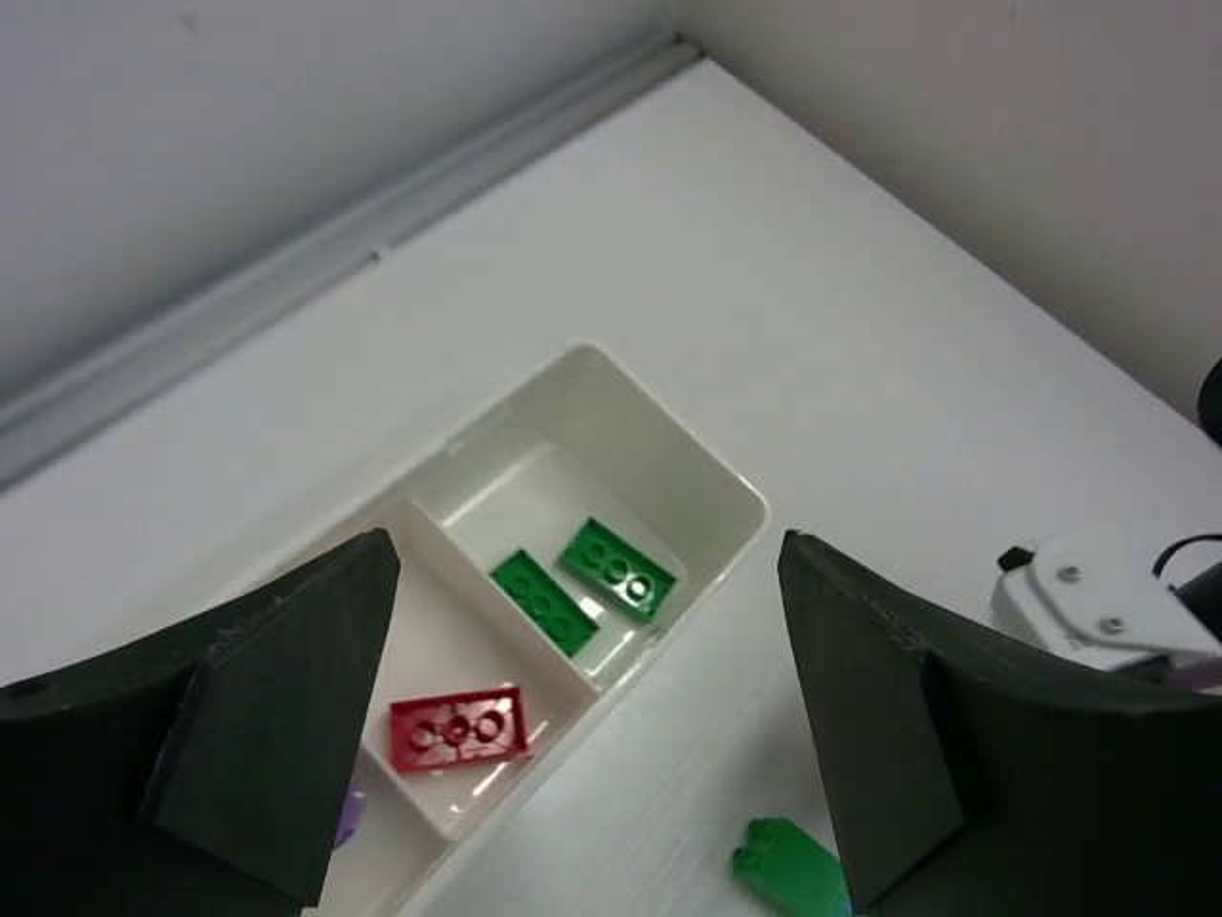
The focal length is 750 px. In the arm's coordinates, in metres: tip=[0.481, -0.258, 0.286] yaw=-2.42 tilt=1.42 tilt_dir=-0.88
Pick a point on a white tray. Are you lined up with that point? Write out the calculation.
White tray: at (751, 507)
Spot straight below the gripper: (500, 769)
Offset right in the picture ≈ 0.116 m
Offset up in the picture ≈ 0.118 m
Picture right, in the arm's axes = (cos(yaw), sin(yaw)) = (cos(-2.42), sin(-2.42)) = (-0.751, -0.661)
Picture up, in the arm's axes = (-sin(yaw), cos(yaw)) = (0.661, -0.751)
Move = offset right × picture right + offset up × picture up = 0.116 × (-0.751, -0.661) + 0.118 × (0.661, -0.751) = (-0.009, -0.165) m
New position = tip + move = (0.481, -0.258) + (-0.009, -0.165) = (0.472, -0.423) m
Distance to move = √((-0.009)² + (-0.165)²) = 0.165 m
Lined up (within 0.02 m)? 0.165 ≥ 0.02, so no
